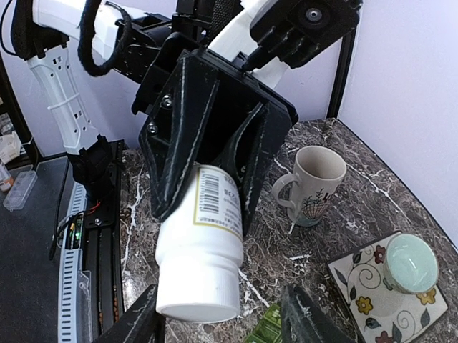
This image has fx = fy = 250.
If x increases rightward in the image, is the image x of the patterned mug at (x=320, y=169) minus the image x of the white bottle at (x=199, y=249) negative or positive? positive
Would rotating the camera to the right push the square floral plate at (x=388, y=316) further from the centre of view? no
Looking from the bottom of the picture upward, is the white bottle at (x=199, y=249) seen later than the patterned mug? no
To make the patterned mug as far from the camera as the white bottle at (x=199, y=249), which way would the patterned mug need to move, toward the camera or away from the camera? toward the camera
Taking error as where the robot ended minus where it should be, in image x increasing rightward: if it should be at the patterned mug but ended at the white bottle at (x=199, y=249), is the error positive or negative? negative
